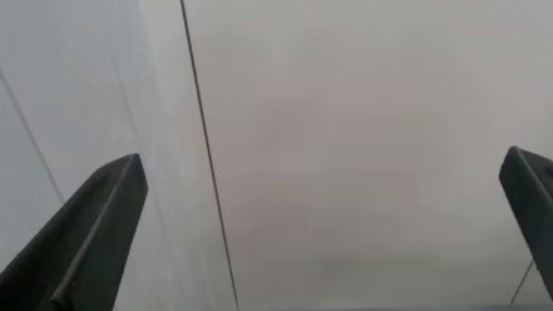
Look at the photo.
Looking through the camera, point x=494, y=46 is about 16.9in away.
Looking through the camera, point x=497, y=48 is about 16.9in away.
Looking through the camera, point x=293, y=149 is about 19.8in away.
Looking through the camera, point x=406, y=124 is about 19.0in away.
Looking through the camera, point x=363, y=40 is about 16.8in away.
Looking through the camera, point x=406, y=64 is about 17.3in away.
